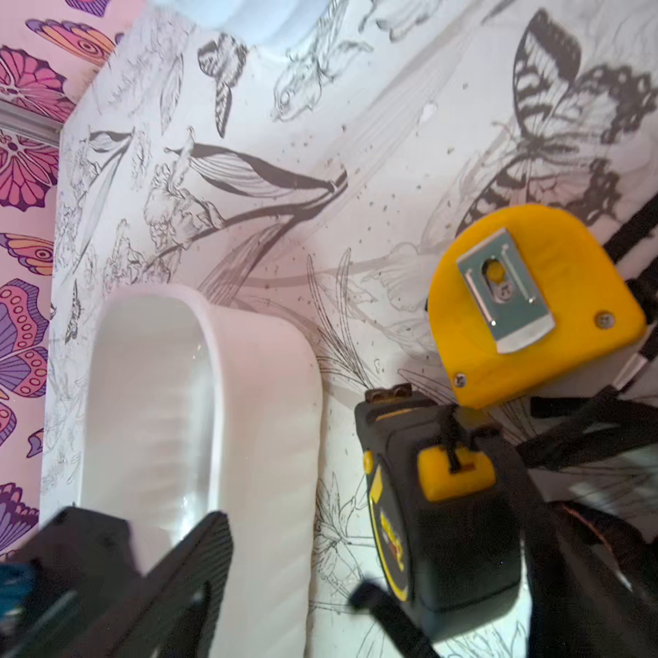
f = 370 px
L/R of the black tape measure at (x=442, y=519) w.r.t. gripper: Right.
